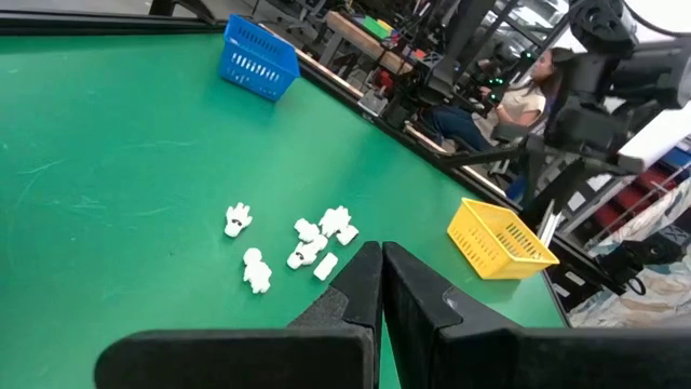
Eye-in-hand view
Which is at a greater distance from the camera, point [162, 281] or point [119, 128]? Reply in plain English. Point [119, 128], by depth.
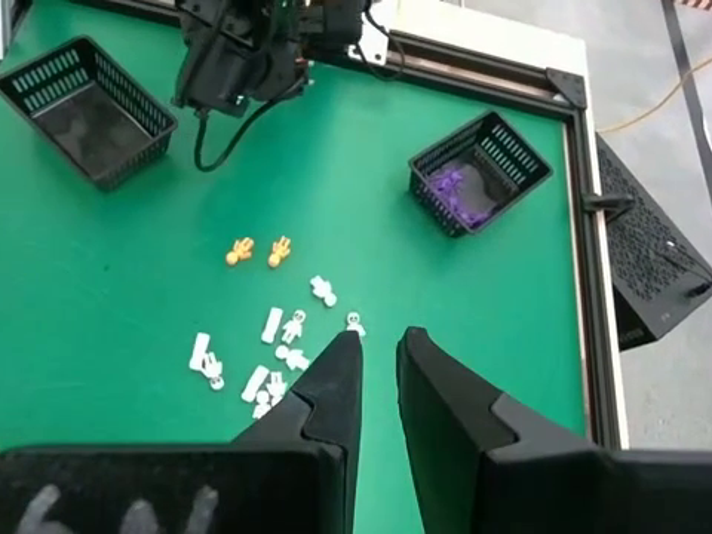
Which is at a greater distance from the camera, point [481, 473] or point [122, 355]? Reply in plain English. Point [122, 355], by depth.
